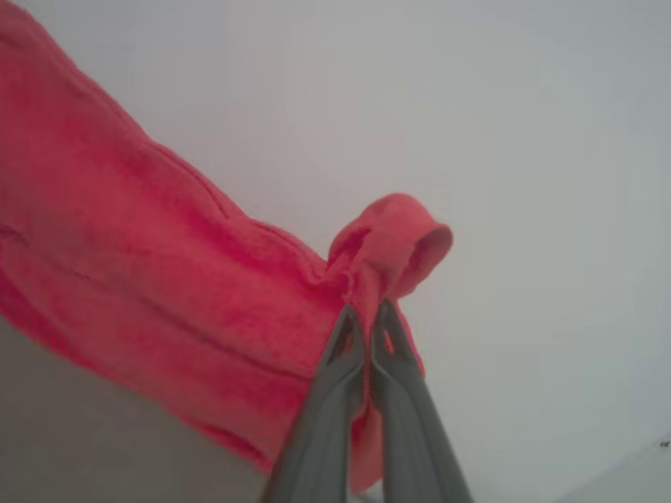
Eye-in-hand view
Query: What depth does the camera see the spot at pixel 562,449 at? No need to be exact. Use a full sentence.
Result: Along the camera's viewing axis, the spot at pixel 562,449 is 346 mm out.
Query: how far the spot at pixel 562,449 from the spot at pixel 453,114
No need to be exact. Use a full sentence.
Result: Measured point to point, the spot at pixel 562,449 and the spot at pixel 453,114 are 383 mm apart.
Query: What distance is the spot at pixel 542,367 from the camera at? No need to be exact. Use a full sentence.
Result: The spot at pixel 542,367 appears at a camera distance of 313 mm.
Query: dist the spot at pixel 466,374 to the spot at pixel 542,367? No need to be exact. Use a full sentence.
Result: A straight line from the spot at pixel 466,374 to the spot at pixel 542,367 would be 71 mm long.
